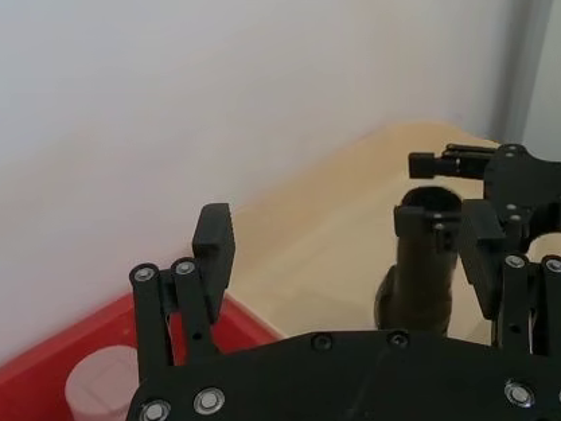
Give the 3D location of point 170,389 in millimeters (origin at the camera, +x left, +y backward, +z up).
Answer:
(22, -114, -37)

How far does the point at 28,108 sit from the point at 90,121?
0.04 m

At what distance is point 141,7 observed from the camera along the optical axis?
35.1 cm

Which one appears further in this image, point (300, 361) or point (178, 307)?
point (178, 307)

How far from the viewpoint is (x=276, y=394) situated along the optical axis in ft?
0.36

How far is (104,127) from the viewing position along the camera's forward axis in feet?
1.22

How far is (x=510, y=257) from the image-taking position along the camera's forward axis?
0.15 m

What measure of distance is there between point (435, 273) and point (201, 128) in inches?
8.53

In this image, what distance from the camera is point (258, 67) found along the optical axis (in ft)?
1.47

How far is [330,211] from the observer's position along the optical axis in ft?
1.99

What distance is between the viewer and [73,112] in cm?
34.9

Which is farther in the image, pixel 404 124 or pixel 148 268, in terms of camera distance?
pixel 404 124

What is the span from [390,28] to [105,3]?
1.042 ft

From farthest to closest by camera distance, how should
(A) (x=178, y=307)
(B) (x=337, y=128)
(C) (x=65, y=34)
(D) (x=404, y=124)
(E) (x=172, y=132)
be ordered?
(D) (x=404, y=124) > (B) (x=337, y=128) > (E) (x=172, y=132) > (C) (x=65, y=34) > (A) (x=178, y=307)

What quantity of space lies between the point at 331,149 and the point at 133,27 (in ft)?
0.89

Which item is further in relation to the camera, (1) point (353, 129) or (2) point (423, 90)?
(2) point (423, 90)

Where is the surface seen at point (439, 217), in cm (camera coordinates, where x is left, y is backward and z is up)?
(-9.8, -32.1, -0.4)

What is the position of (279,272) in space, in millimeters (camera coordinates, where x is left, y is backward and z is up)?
(0, -566, -64)

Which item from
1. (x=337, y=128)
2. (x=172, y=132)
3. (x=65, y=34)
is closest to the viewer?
(x=65, y=34)

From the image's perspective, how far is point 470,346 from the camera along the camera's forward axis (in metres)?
0.12

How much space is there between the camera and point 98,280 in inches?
16.43

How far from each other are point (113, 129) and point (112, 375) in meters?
0.16

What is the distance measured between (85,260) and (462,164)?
0.898 ft
